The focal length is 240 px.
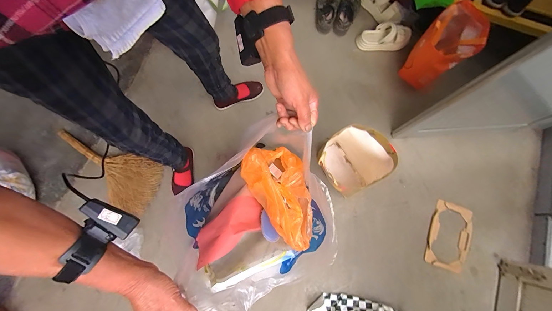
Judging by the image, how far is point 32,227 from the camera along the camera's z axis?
10.04 inches

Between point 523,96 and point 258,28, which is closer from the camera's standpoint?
point 258,28

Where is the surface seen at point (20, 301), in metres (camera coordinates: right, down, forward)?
(-0.943, 0.536, 0.866)

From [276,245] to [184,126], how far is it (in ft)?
2.309

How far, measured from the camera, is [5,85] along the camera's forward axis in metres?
0.395

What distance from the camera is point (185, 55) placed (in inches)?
26.15

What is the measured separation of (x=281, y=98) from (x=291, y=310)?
0.852 m

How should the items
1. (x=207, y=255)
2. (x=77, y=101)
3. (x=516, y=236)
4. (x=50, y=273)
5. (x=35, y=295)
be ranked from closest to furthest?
(x=50, y=273) < (x=77, y=101) < (x=207, y=255) < (x=35, y=295) < (x=516, y=236)

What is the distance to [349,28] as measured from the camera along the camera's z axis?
1.176m

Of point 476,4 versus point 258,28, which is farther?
point 476,4

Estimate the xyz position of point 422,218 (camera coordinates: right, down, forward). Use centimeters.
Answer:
(61.0, 26.4, 98.0)

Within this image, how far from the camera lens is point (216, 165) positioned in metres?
1.010

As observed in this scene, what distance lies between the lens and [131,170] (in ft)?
3.165

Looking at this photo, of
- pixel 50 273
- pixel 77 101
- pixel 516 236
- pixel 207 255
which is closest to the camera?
pixel 50 273

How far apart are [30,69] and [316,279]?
100.3 centimetres

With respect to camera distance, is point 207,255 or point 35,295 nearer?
point 207,255

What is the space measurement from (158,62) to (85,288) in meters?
1.005

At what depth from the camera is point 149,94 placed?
42.68 inches

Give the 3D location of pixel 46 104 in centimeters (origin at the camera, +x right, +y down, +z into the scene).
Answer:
(-42.8, -9.4, 43.9)

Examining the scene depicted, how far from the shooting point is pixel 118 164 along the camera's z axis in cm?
96.5

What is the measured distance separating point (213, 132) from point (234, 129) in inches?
3.77

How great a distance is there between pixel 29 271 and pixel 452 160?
129.4 cm

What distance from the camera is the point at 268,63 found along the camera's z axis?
0.336m
